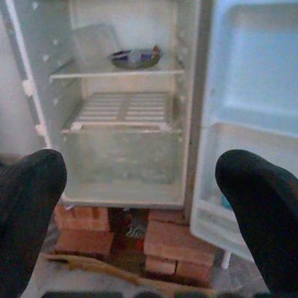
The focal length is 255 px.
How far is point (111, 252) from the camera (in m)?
0.91
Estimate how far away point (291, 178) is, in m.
0.07
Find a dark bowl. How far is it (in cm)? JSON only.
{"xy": [134, 58], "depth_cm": 69.1}
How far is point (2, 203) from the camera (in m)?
0.07
